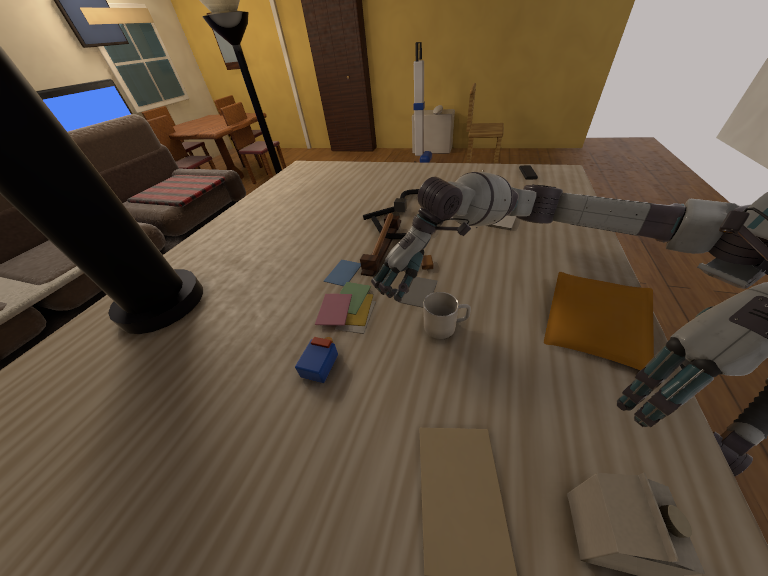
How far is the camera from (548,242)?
1032 mm

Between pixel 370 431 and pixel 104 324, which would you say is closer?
pixel 370 431

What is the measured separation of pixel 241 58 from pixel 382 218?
122.93 inches

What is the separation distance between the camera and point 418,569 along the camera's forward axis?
446 millimetres

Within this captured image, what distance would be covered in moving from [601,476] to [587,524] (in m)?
0.085

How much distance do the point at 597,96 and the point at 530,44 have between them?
110.5cm

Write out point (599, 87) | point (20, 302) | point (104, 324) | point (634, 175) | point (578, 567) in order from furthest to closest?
point (599, 87) → point (634, 175) → point (20, 302) → point (104, 324) → point (578, 567)

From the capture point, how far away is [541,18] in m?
3.373

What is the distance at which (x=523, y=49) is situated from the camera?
141.55 inches

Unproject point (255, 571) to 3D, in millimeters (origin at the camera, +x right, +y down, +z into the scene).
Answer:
(-209, 462, 461)

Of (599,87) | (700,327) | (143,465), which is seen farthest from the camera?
(599,87)

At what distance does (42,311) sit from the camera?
175.5 centimetres

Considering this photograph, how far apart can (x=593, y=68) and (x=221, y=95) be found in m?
5.870

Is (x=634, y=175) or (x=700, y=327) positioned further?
(x=634, y=175)

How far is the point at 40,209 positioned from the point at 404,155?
4523mm

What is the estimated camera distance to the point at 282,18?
4.125 meters

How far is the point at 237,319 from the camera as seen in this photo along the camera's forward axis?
0.888m

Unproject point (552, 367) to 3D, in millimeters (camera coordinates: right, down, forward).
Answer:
(401, 189, 674)

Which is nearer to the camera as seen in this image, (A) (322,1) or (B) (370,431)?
(B) (370,431)

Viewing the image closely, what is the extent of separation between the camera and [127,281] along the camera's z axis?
2.643 ft

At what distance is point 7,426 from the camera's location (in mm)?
690

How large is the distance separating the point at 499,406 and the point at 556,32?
472.3cm

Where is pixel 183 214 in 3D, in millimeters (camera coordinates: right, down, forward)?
(-1588, -582, 2241)
